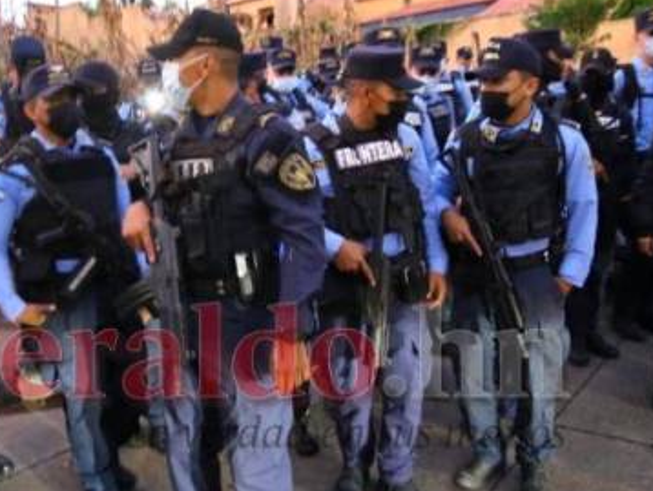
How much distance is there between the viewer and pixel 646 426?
13.7 feet

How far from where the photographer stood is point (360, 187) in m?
3.28

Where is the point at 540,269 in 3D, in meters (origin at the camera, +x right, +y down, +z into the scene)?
(0.92, 0.10, 3.48)

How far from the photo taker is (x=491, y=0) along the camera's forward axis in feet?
117

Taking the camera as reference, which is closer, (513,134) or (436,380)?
(513,134)

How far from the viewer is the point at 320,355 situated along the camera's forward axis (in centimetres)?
345

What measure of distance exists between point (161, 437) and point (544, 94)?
2904mm

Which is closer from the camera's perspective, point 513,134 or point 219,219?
point 219,219

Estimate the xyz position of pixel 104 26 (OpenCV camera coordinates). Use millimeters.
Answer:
(-3188, -3132, 11208)

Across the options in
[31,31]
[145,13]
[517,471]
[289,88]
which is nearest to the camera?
[517,471]

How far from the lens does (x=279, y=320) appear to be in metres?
2.49

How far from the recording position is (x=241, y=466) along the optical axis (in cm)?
252

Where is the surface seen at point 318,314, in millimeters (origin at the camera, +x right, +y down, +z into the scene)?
(-41, 298, 3380)

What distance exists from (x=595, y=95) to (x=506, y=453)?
2851 millimetres

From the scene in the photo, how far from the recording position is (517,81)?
11.1 ft

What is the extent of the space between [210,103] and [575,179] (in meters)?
1.68

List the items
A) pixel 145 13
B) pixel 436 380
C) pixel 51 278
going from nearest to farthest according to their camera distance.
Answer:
pixel 51 278, pixel 436 380, pixel 145 13

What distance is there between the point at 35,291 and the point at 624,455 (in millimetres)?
2821

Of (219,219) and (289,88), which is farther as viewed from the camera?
(289,88)

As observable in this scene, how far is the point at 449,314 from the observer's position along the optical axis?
12.4 ft

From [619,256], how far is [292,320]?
407 cm

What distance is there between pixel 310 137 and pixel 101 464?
5.42 feet

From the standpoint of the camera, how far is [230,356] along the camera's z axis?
259cm
